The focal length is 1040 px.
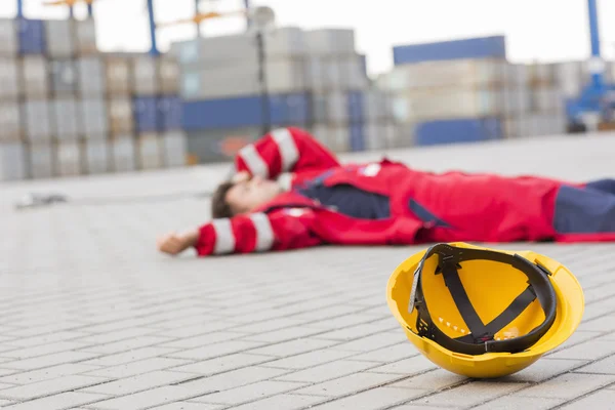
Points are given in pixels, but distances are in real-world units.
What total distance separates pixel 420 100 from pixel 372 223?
35.3 meters

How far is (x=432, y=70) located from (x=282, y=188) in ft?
115

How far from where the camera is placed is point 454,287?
9.00 feet

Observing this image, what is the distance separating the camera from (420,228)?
19.8ft

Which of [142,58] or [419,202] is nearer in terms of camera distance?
[419,202]

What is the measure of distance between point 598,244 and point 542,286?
3.20 meters

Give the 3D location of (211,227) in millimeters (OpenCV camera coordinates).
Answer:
(-577, 133, 6262)

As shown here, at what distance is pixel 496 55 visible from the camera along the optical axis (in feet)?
140

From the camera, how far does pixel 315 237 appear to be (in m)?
6.68

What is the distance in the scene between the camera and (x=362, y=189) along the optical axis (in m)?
6.26

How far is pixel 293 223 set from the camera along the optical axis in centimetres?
648

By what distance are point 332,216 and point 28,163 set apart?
2424 centimetres

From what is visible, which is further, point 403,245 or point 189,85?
point 189,85

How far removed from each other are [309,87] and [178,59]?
4602mm

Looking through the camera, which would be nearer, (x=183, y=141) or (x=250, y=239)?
(x=250, y=239)

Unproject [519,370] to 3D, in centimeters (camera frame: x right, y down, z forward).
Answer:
(53, 42, 262)

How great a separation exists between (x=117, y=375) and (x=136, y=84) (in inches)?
1134

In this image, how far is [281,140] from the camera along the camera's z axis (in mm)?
6926

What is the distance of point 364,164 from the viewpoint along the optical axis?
651cm

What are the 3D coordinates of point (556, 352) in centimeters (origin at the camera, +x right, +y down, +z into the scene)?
(71, 42, 297)

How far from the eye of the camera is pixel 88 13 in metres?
42.3
